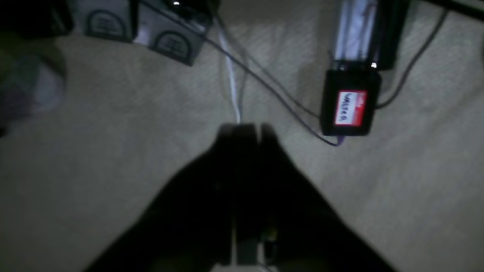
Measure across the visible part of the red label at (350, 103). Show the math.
True size ≈ 7.0 cm
Opposite edges: (346, 126), (353, 90)
Apparent size = √((353 − 346)² + (126 − 90)²) = 37 px
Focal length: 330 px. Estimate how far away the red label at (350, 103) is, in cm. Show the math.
Distance = focal length × true size / apparent size = 330 × 7.0 / 37 = 62.4 cm
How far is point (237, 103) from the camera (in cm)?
70.0
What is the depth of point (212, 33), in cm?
61.6
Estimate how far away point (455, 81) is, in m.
0.65
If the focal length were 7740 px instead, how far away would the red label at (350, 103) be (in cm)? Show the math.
Distance = focal length × true size / apparent size = 7740 × 7.0 / 37 = 1464.3 cm
